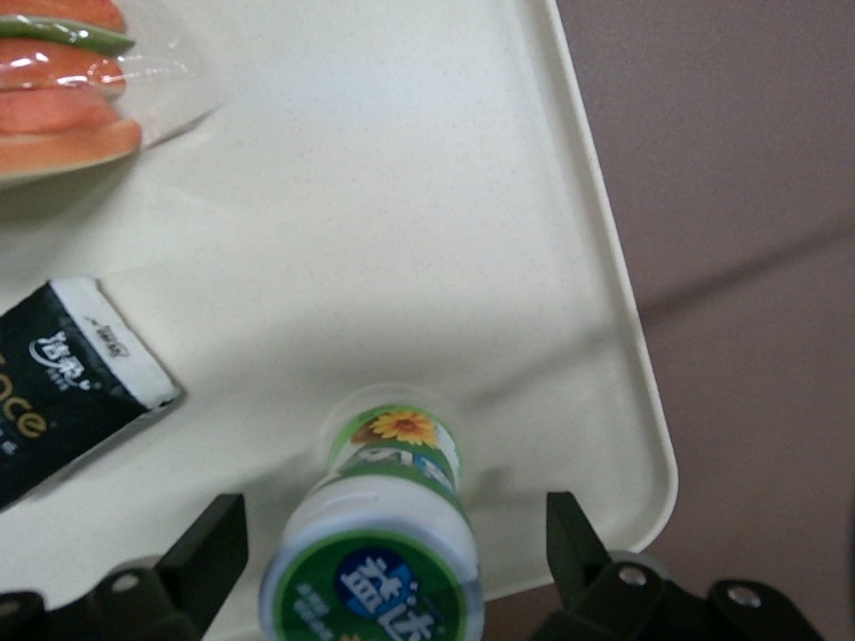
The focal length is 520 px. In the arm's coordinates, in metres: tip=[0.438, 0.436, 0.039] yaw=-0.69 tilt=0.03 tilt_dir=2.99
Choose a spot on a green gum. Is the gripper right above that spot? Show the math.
Green gum: at (378, 569)
Where the gripper would land: (401, 498)
Gap right in the image ≈ -0.002 m
Gap up in the image ≈ 0.002 m
Image right, in the arm's axes = (cos(yaw), sin(yaw)) = (cos(-0.69), sin(-0.69)) = (0.771, -0.637)
Image up, in the arm's axes = (-sin(yaw), cos(yaw)) = (0.637, 0.771)
Move = gap right * image right + gap up * image up = -0.002 * (0.771, -0.637) + 0.002 * (0.637, 0.771) = (0.000, 0.003) m
New position = tip + move = (0.438, 0.436) + (0.000, 0.003) = (0.438, 0.439) m
Length of the move = sqrt(0.000^2 + 0.003^2) = 0.003 m
Lined up (within 0.02 m)? 0.003 < 0.02, so yes
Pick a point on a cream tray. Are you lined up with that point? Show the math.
Cream tray: at (400, 199)
Where the gripper would land: (401, 498)
Gap right in the image ≈ -0.002 m
Gap up in the image ≈ 0.092 m
Image right, in the arm's axes = (cos(yaw), sin(yaw)) = (cos(-0.69), sin(-0.69)) = (0.771, -0.637)
Image up, in the arm's axes = (-sin(yaw), cos(yaw)) = (0.637, 0.771)
Move = gap right * image right + gap up * image up = -0.002 * (0.771, -0.637) + 0.092 * (0.637, 0.771) = (0.057, 0.072) m
New position = tip + move = (0.438, 0.436) + (0.057, 0.072) = (0.495, 0.508) m
Length of the move = sqrt(0.057^2 + 0.072^2) = 0.092 m
Lined up (within 0.02 m)? 0.092 >= 0.02, so no
